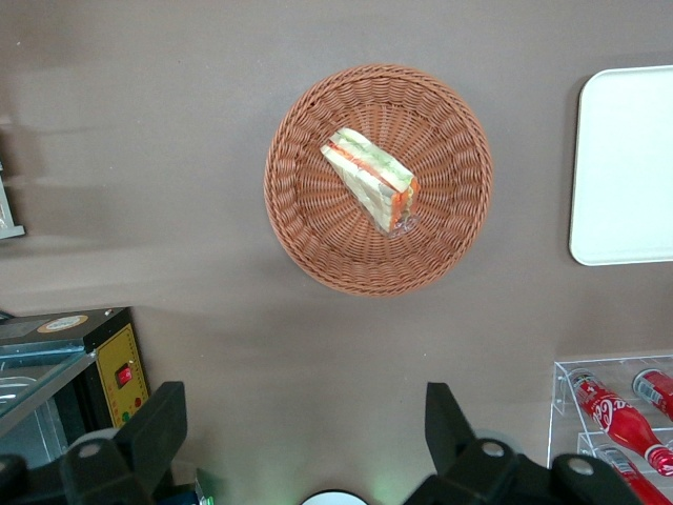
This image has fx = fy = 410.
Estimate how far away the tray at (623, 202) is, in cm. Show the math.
Real span ≈ 26.5 cm
Edge pixels: (621, 69), (621, 263)
Span in pixels = 263 - 69 = 194 px
Depth = focal length * real span / span in pixels = 410 * 26.5 / 194 = 56.0 cm
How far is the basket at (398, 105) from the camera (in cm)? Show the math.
Real span ≈ 29.2 cm
Edge pixels: (378, 65), (378, 296)
Span in pixels = 296 - 65 = 231 px
Depth = focal length * real span / span in pixels = 410 * 29.2 / 231 = 51.8 cm
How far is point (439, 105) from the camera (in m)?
0.51
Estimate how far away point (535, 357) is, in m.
0.63
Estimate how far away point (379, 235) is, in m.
0.58
